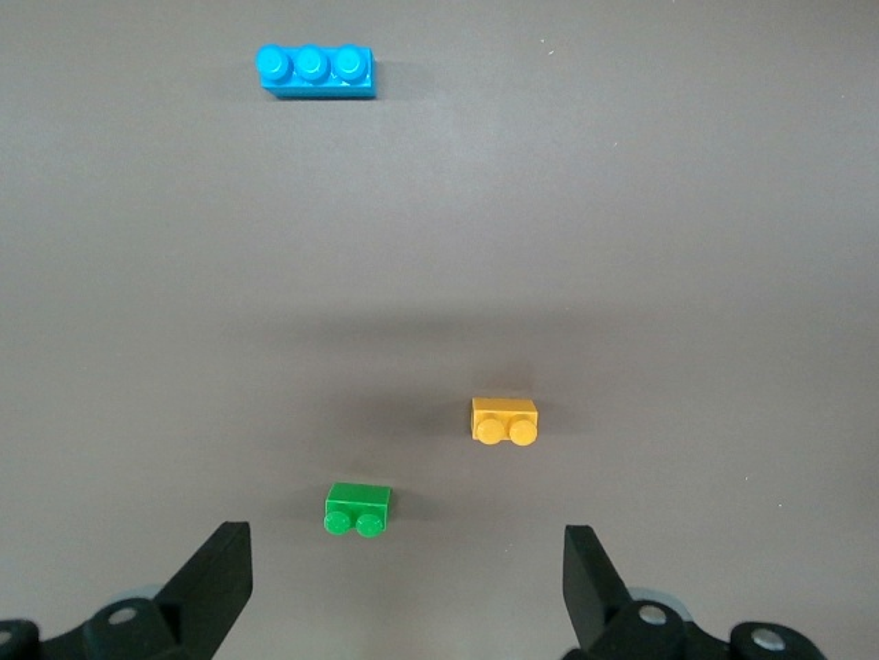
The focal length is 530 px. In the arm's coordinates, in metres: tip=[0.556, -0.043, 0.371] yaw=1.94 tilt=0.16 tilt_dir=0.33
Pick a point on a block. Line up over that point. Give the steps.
Block: at (294, 72)
Going straight down, the gripper lands at: (435, 303)
Offset right in the image ≈ -0.115 m
Offset up in the image ≈ 0.209 m
Image right, in the arm's axes = (cos(yaw), sin(yaw)) = (cos(1.94), sin(1.94)) = (-0.361, 0.933)
Image up, in the arm's axes = (-sin(yaw), cos(yaw)) = (-0.933, -0.361)
Move = offset right × image right + offset up × image up = -0.115 × (-0.361, 0.933) + 0.209 × (-0.933, -0.361) = (-0.153, -0.183) m
Goal = tip + move = (0.556, -0.043) + (-0.153, -0.183) = (0.403, -0.226) m
Length of the move = √((-0.153)² + (-0.183)²) = 0.239 m
Lined up to begin with (within 0.02 m)? 0.239 ≥ 0.02, so no
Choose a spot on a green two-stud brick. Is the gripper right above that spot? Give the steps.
Green two-stud brick: at (355, 505)
Going straight down, the gripper lands at: (435, 303)
Offset right in the image ≈ -0.086 m
Offset up in the image ≈ -0.199 m
Image right, in the arm's axes = (cos(yaw), sin(yaw)) = (cos(1.94), sin(1.94)) = (-0.361, 0.933)
Image up, in the arm's axes = (-sin(yaw), cos(yaw)) = (-0.933, -0.361)
Move = offset right × image right + offset up × image up = -0.086 × (-0.361, 0.933) + (-0.199) × (-0.933, -0.361) = (0.217, -0.008) m
Goal = tip + move = (0.556, -0.043) + (0.217, -0.008) = (0.773, -0.051) m
Length of the move = √(0.217² + (-0.008)²) = 0.217 m
Lined up (within 0.02 m)? 0.217 ≥ 0.02, so no
